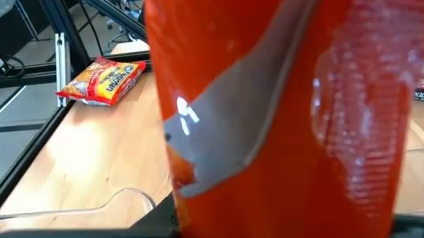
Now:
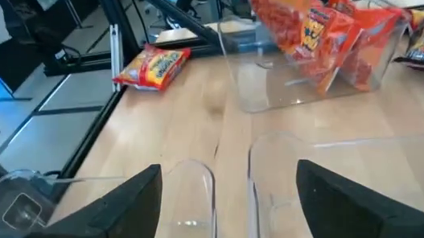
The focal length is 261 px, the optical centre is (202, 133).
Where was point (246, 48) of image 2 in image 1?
hidden
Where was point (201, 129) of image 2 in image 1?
[154, 148]
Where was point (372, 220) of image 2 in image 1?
on the gripper
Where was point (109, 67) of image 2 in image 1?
[55, 80]
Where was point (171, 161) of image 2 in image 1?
[118, 186]
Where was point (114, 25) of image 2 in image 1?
[60, 34]
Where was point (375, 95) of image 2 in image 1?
hidden
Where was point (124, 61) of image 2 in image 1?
[72, 73]
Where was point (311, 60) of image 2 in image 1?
hidden
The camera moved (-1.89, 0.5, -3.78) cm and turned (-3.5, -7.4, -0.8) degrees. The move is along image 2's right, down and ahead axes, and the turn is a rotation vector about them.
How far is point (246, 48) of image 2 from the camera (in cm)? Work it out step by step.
Same point in image 1: hidden, so can't triangulate
Depth by eye ≈ 57.2 cm
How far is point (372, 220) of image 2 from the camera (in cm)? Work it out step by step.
Same point in image 1: it moves with the camera, so can't triangulate
Depth by eye ≈ 6.4 cm
